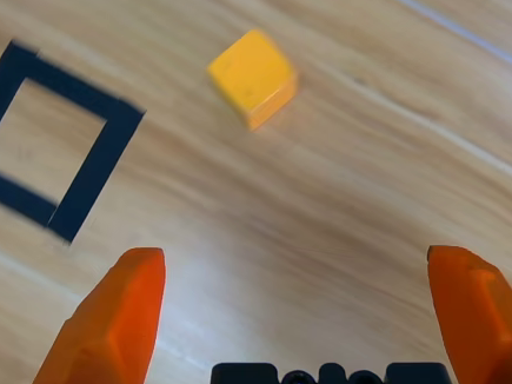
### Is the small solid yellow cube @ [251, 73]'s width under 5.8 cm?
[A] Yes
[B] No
[A] Yes

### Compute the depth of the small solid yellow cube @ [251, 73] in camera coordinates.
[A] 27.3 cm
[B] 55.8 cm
[A] 27.3 cm

